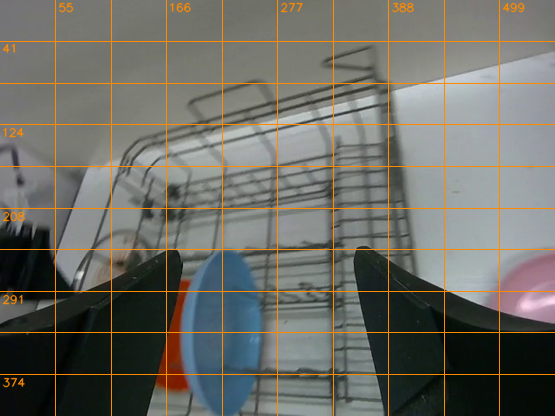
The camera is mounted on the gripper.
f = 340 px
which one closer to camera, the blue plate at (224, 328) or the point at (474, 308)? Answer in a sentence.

It looks like the point at (474, 308) is nearer.

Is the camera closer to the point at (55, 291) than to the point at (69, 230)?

yes

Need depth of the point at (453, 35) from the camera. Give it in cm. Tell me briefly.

Depth: 54.4 cm.

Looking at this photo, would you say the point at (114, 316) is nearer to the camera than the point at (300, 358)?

yes

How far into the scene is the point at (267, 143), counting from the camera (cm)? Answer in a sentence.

It's 70.6 cm away.

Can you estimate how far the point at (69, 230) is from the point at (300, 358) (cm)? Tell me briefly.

~66.9 cm

